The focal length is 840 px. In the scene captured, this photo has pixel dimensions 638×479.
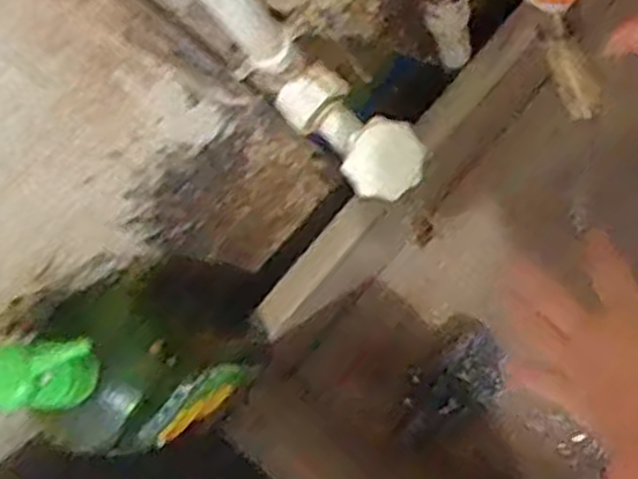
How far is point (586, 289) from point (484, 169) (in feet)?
0.554

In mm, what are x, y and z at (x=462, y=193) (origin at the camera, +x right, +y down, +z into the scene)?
(153, -48, 873)

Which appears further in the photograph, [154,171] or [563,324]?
[563,324]

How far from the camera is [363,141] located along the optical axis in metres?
0.443

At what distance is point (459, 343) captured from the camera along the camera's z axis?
84.2cm

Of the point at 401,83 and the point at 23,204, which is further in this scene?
the point at 401,83

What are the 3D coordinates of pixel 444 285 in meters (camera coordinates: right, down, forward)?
(0.132, 0.048, 0.865)

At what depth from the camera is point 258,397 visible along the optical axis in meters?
0.752

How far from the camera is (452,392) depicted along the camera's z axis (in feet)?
2.703

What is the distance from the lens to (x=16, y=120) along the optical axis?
0.368 m

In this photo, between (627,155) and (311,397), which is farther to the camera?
(627,155)

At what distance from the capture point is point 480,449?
2.637ft

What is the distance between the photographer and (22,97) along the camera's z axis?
1.176ft

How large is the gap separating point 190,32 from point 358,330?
0.464 m

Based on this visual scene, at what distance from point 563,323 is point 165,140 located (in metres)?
0.532

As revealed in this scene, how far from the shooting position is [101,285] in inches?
21.28

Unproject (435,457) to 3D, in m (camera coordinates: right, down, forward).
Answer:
(0.112, 0.209, 0.796)

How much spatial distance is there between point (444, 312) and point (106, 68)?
544 mm

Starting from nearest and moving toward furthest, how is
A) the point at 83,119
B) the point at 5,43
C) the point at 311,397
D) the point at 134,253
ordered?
the point at 5,43 < the point at 83,119 < the point at 134,253 < the point at 311,397

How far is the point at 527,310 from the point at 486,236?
0.090 m

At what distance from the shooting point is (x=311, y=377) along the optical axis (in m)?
0.790

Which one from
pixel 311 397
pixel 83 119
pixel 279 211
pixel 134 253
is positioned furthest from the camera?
pixel 311 397

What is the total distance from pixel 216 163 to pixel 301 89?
88mm
